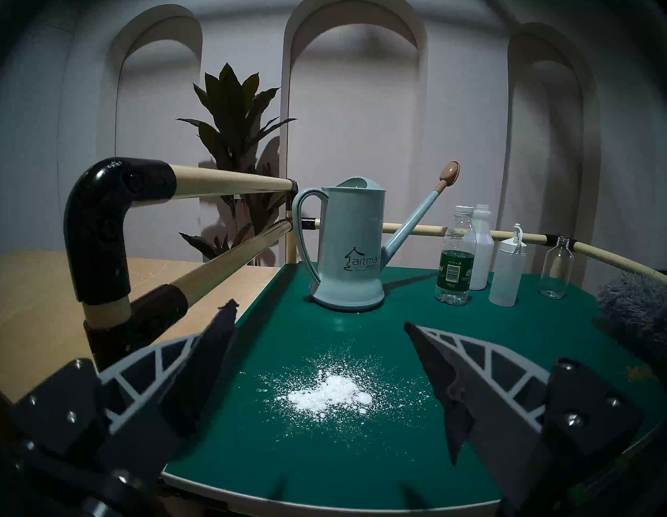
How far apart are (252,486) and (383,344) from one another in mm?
235

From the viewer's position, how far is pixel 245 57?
1.287m

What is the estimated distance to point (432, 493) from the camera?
0.517 feet

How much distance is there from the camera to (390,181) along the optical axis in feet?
5.325

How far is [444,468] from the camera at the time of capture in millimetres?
178

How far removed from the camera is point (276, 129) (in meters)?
1.387

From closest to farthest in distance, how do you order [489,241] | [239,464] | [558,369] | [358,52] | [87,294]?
[558,369] < [87,294] < [239,464] < [489,241] < [358,52]

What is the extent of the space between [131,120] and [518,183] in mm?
2739

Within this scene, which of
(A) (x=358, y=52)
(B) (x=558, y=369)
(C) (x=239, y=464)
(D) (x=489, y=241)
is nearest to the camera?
(B) (x=558, y=369)

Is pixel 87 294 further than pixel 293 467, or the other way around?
pixel 293 467

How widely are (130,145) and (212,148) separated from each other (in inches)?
39.27

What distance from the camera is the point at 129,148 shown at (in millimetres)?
1602

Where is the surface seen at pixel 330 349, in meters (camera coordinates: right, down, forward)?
(-0.004, 0.119, 0.332)

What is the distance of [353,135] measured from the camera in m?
1.566

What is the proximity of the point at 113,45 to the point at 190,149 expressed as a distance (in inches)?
40.12

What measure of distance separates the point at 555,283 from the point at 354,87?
152.3 centimetres

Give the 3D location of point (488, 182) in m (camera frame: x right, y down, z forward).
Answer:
(0.908, -0.445, 1.431)

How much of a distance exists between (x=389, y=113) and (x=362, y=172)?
1.291ft

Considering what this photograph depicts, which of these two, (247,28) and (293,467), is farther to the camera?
(247,28)

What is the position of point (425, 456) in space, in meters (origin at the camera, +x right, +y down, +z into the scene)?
(0.076, 0.162, 0.190)

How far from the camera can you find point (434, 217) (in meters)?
1.494

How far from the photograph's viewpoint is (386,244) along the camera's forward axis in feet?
1.739

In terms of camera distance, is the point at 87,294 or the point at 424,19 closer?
the point at 87,294
